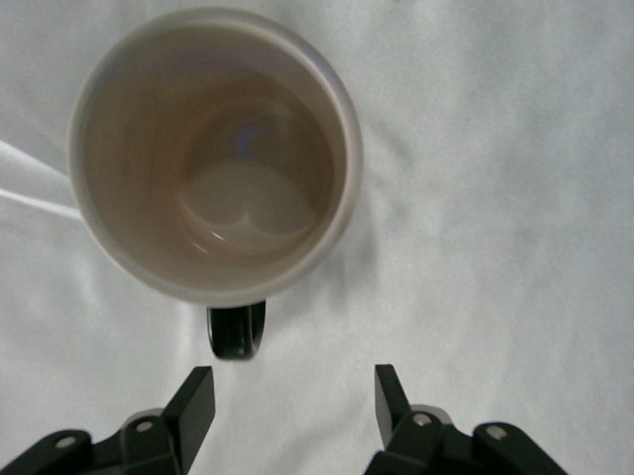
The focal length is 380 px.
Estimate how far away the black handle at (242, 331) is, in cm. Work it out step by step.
Physical span ≈ 2.4 cm
Edge pixels: (209, 336), (263, 328)
Span in the image = sqrt((263 - 209)^2 + (336 - 328)^2) = 55 px
Depth = focal length * physical span / span in the image = 380 * 2.4 / 55 = 16.6 cm
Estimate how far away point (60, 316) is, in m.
0.20
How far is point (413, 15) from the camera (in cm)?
19.9
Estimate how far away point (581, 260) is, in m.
0.21
